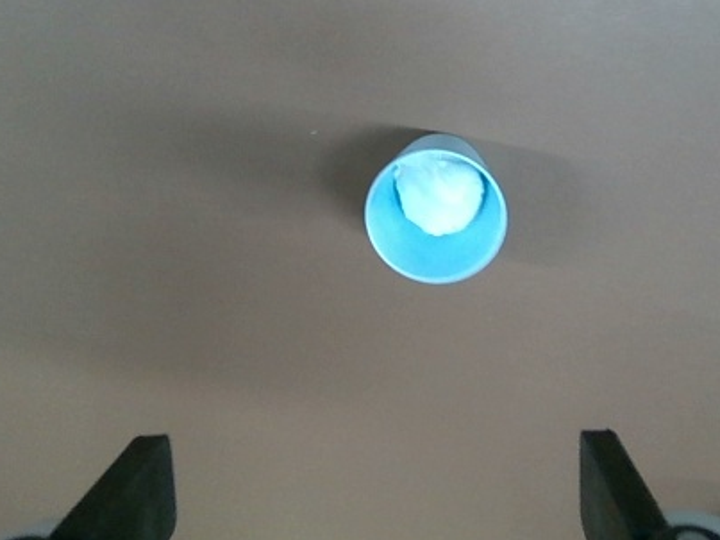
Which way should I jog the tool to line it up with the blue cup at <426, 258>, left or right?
Right.

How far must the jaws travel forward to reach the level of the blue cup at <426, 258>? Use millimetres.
245 mm.

